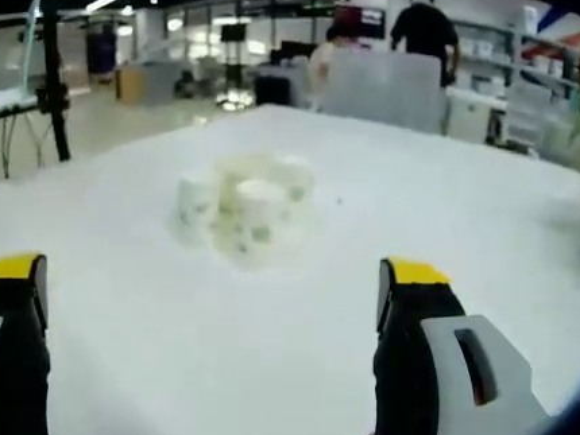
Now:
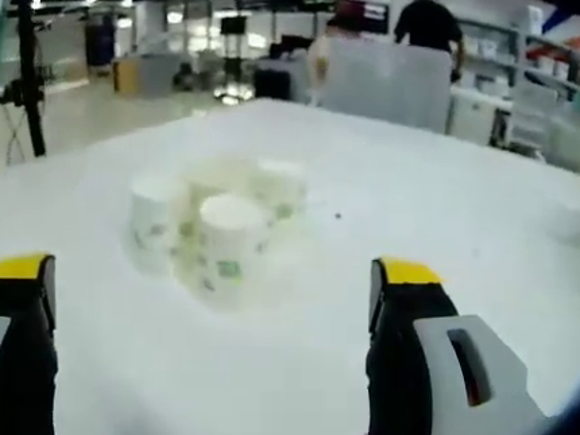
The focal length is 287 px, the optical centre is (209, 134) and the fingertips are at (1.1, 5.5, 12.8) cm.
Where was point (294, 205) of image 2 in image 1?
[302, 203]
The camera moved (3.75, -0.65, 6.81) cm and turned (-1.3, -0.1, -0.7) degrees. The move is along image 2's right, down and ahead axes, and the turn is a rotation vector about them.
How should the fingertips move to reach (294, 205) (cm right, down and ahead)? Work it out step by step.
In image 1: (302, 203)
Lens distortion: small
Without the rotation = (302, 203) rotated by (1.3, 0.1, 0.7) degrees = (301, 197)
Parallax in y = 197 − 205 = -8 px, too small to triangulate
Depth ≈ 27.3 cm
Right of the camera ≈ 8.6 cm
Down from the camera ≈ 7.1 cm
From the fingertips = (right, down, depth) − fingertips = (8.6, 7.1, 27.3) − (1.1, 5.5, 12.8) = (7.5, 1.6, 14.5) cm
Between the fingers? no
